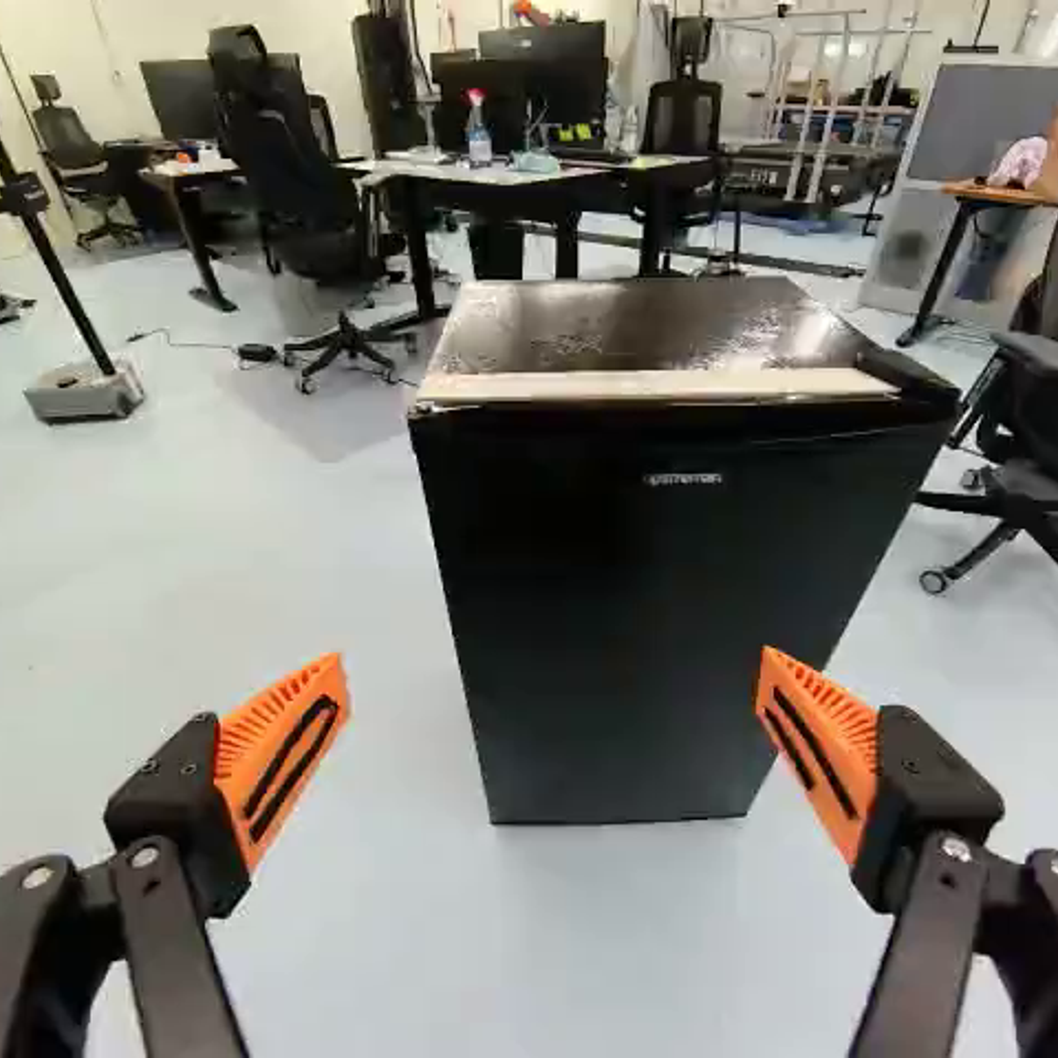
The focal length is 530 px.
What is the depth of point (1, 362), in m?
2.831
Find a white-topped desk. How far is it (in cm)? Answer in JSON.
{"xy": [587, 179], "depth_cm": 178.9}
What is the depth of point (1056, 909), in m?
0.093
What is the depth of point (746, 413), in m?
0.451
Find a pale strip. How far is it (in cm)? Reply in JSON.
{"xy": [653, 386], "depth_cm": 47.5}
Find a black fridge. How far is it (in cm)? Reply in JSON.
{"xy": [675, 620], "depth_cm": 59.9}
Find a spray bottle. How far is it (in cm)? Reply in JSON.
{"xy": [481, 131], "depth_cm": 205.6}
